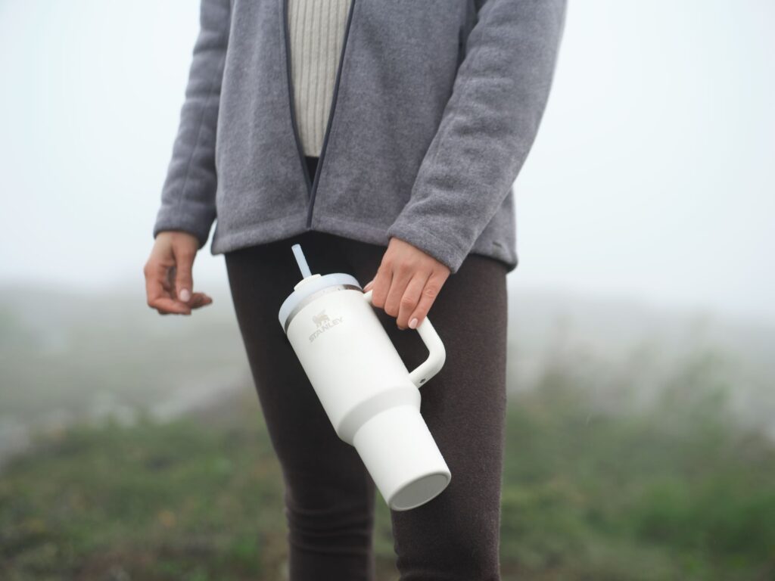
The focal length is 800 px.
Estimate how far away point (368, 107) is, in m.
0.942
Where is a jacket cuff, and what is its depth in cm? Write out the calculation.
Location: (427, 242)
Opposite edges: (393, 222), (462, 262)
Apparent span = sqrt((462 - 393)^2 + (262 - 222)^2) = 80 px
True span: about 8.5 cm
Distance from the camera = focal length * true span / apparent span = 800 * 8.5 / 80 = 85.0 cm
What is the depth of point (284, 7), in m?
0.995
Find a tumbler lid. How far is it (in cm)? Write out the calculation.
Location: (312, 288)
Opposite edges: (278, 315), (344, 272)
Apparent span = sqrt((344 - 278)^2 + (315 - 272)^2) = 79 px
True span: about 8.7 cm
Distance from the camera = focal length * true span / apparent span = 800 * 8.7 / 79 = 88.1 cm
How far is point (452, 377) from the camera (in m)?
0.898
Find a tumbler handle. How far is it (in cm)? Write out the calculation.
Location: (431, 347)
Opposite edges: (373, 289), (438, 372)
Apparent span = sqrt((438 - 373)^2 + (372 - 289)^2) = 105 px
True span: about 11.3 cm
Distance from the camera = focal length * true span / apparent span = 800 * 11.3 / 105 = 86.1 cm
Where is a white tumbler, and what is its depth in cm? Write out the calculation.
Location: (367, 383)
Opposite edges: (293, 247), (427, 499)
Apparent span = sqrt((427 - 293)^2 + (499 - 247)^2) = 285 px
True span: about 29.8 cm
Distance from the camera = focal length * true span / apparent span = 800 * 29.8 / 285 = 83.6 cm
